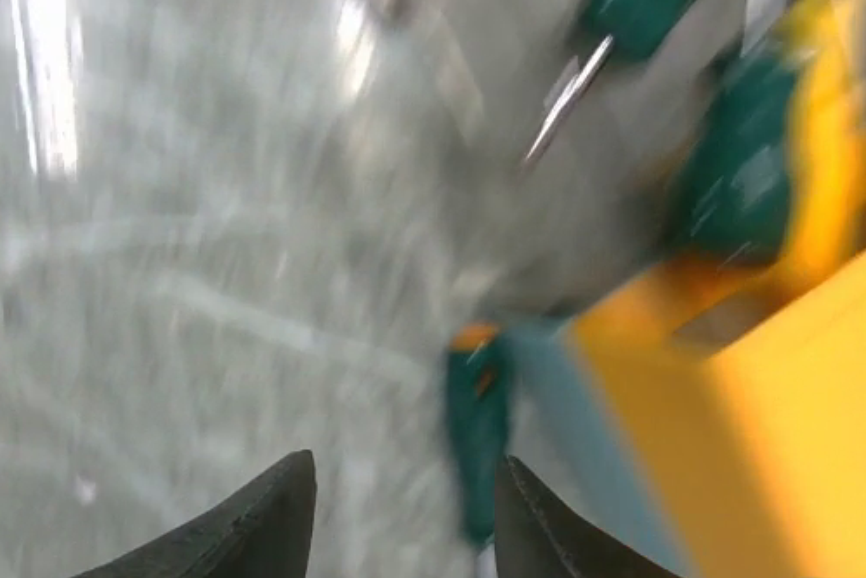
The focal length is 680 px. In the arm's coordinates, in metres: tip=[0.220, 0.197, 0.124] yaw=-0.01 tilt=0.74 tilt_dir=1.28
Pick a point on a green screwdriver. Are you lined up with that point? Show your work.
Green screwdriver: pixel (629, 14)
Where the gripper would land if lowered straight down: (338, 382)
Gap right in the picture ≈ 0.064 m
Gap up in the picture ≈ 0.106 m
Picture right, in the arm's axes = (cos(yaw), sin(yaw)) = (cos(-0.01), sin(-0.01)) = (1.000, -0.010)
Picture up, in the arm's axes = (-sin(yaw), cos(yaw)) = (0.010, 1.000)
Move = gap right × picture right + gap up × picture up = 0.064 × (1.000, -0.010) + 0.106 × (0.010, 1.000) = (0.065, 0.105) m
New position = tip + move = (0.220, 0.197) + (0.065, 0.105) = (0.285, 0.302) m
Distance to move = √(0.065² + 0.105²) = 0.123 m
Lined up (within 0.02 m)? 0.123 ≥ 0.02, so no
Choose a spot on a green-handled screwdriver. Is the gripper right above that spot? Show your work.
Green-handled screwdriver: pixel (478, 380)
Where the gripper would land if lowered straight down: (338, 382)
Gap right in the picture ≈ 0.051 m
Gap up in the picture ≈ 0.002 m
Picture right, in the arm's axes = (cos(yaw), sin(yaw)) = (cos(-0.01), sin(-0.01)) = (1.000, -0.010)
Picture up, in the arm's axes = (-sin(yaw), cos(yaw)) = (0.010, 1.000)
Move = gap right × picture right + gap up × picture up = 0.051 × (1.000, -0.010) + 0.002 × (0.010, 1.000) = (0.051, 0.001) m
New position = tip + move = (0.220, 0.197) + (0.051, 0.001) = (0.271, 0.198) m
Distance to move = √(0.051² + 0.001²) = 0.051 m
Lined up (within 0.02 m)? 0.051 ≥ 0.02, so no
